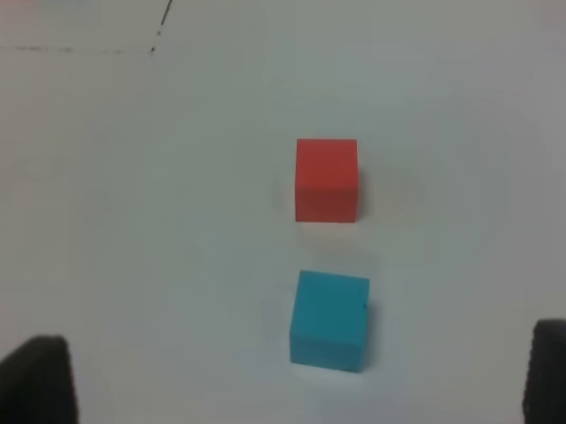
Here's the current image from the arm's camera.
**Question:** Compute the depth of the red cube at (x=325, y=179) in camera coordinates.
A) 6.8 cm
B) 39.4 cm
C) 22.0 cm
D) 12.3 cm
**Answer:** B)

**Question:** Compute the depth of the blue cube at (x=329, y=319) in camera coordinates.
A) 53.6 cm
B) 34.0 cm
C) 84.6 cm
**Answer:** B)

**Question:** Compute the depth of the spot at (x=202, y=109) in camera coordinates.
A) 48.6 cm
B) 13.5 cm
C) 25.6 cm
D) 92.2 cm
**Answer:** A)

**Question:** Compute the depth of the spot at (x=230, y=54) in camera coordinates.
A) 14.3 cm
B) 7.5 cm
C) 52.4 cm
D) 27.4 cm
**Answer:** C)

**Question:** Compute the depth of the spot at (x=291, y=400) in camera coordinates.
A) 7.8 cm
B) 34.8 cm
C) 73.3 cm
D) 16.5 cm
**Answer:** B)

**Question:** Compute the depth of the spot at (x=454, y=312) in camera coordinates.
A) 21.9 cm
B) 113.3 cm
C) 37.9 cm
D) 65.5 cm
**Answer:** C)

